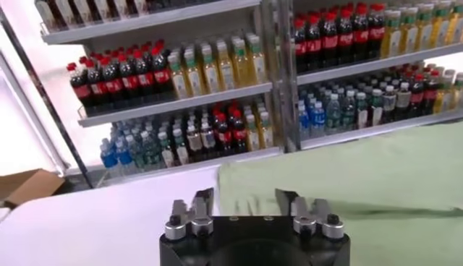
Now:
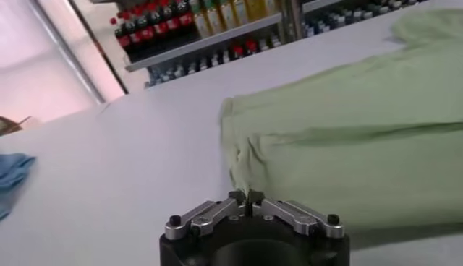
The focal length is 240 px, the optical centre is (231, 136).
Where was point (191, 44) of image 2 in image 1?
[165, 104]
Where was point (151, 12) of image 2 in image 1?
[121, 63]
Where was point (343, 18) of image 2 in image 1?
[336, 96]
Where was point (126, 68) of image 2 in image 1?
[80, 122]
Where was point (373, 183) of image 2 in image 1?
out of view
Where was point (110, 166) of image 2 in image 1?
out of view
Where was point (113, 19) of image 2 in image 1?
[72, 65]
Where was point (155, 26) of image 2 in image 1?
[124, 79]
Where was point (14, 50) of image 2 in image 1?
out of view
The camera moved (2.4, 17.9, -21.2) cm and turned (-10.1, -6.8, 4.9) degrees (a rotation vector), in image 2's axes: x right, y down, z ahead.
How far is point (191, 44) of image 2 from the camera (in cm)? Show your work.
In image 1: (165, 104)
Lens distortion: small
Without the rotation = (165, 104) rotated by (10.1, 6.8, -4.9) degrees = (189, 66)
Shift in y = 66 - 44 = 22 px
Pixels from centre = 66 - 136 = -70 px
Depth = (focal length * move down - pixels from centre * move ahead) / shift = (240 * 17.9 - (-70) * (-21.2)) / 22 = (4296 - 1484) / 22 = 2812 / 22 = 127.8 cm
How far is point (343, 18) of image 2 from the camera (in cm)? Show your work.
In image 1: (336, 96)
Lens distortion: small
Without the rotation = (336, 96) rotated by (10.1, 6.8, -4.9) degrees = (372, 35)
Shift in x = 372 - 343 = 29 px
Pixels from centre = 372 - 231 = 141 px
Depth = (focal length * move right - pixels from centre * move ahead) / shift = (240 * 2.4 - 141 * (-21.2)) / 29 = (576 - (-2989.2)) / 29 = 3565.2 / 29 = 122.9 cm
